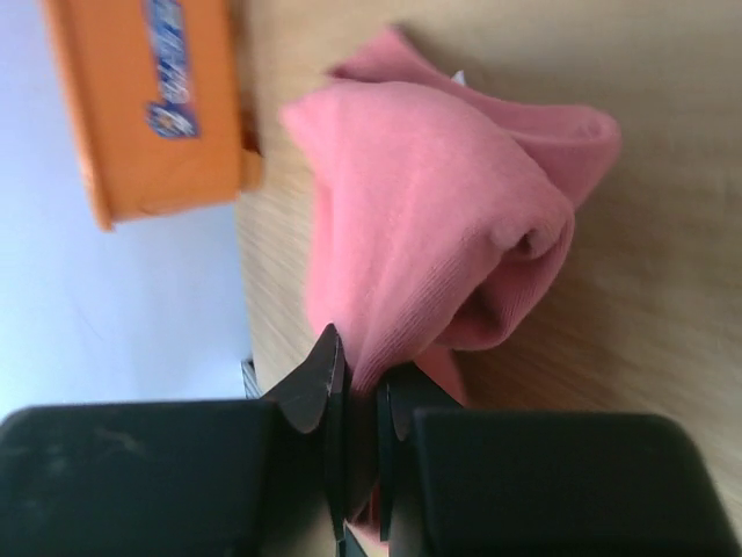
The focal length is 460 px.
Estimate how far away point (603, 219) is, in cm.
16.9
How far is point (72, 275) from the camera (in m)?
0.655
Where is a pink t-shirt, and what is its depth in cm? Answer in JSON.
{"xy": [429, 222], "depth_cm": 12.4}
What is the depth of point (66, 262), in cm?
64.6
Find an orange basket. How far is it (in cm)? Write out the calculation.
Position in the image: (145, 105)
Edges: (68, 116), (248, 74)
Apparent span = √((248 - 68)² + (116 - 74)²) = 185 px
Real span ≈ 17.6 cm
Distance from the camera = focal length × real span / apparent span = 460 × 17.6 / 185 = 43.8 cm
